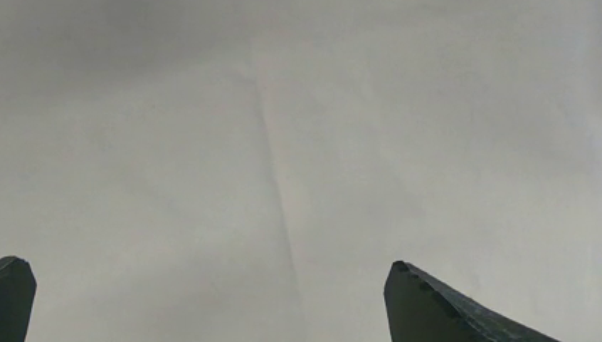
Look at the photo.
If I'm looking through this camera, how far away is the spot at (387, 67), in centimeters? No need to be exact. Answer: 38 centimeters.
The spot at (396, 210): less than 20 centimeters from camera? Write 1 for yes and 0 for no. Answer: 0
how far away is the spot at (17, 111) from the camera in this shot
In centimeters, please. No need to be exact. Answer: 28 centimeters.
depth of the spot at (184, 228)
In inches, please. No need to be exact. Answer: 13 inches.
